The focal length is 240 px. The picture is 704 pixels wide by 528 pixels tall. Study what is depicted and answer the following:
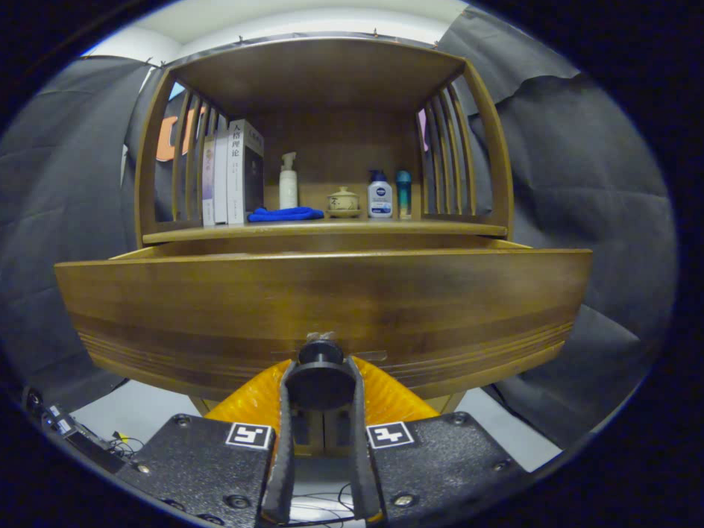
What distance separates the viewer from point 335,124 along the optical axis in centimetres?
54.3

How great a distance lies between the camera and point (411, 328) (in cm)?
14.3

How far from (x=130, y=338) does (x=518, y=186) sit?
107.5cm

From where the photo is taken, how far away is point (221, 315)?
128mm

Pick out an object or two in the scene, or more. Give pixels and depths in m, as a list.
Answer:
- white pump bottle [288,182]: 0.535 m
- small lidded pot [343,202]: 0.528 m
- blue cloth [286,214]: 0.462 m
- slim teal bottle [403,194]: 0.591 m

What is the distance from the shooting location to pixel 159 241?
25.4cm

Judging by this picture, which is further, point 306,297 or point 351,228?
point 351,228

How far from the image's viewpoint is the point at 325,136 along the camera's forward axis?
0.551 m

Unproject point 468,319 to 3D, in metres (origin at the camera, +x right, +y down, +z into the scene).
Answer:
(0.081, 0.043, 0.146)

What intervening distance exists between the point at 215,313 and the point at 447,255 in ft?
0.479

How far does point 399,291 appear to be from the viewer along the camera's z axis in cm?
13.6

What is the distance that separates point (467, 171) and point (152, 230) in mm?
535

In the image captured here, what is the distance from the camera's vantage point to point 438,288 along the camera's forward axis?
138mm

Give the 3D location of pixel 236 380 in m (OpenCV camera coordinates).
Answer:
(-0.080, 0.097, 0.138)

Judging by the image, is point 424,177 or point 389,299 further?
point 424,177

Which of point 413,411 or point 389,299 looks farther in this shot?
point 389,299

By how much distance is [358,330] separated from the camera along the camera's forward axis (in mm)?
139

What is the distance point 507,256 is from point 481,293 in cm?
3.4
